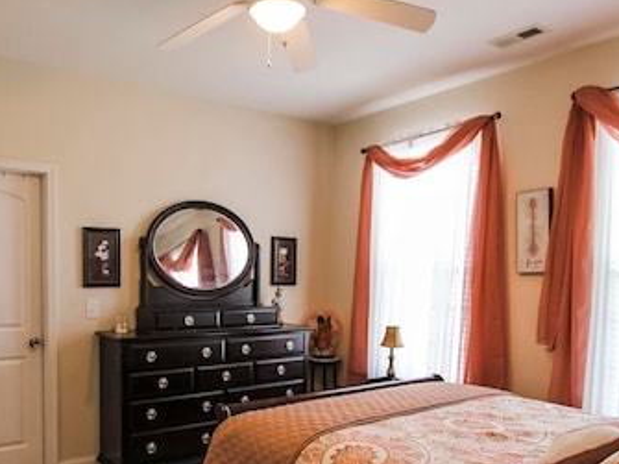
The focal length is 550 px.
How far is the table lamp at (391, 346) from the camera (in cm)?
382.0
